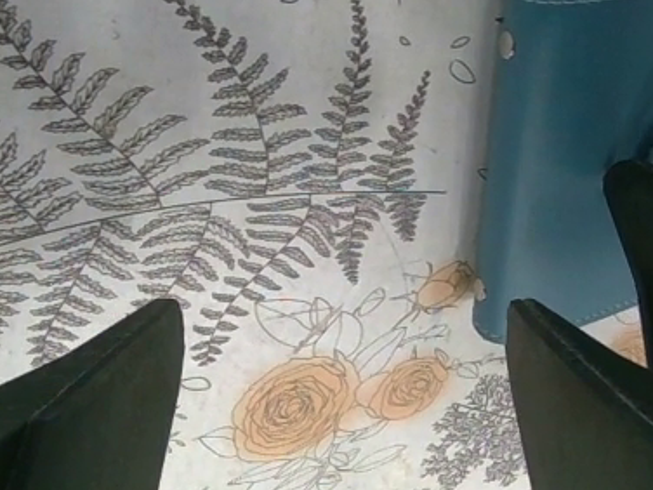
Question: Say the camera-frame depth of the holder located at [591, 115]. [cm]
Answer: 17.9

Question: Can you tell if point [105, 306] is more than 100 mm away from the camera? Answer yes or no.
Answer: yes

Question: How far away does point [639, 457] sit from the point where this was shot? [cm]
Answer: 8.1

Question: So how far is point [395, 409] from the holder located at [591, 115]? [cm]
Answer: 11.5

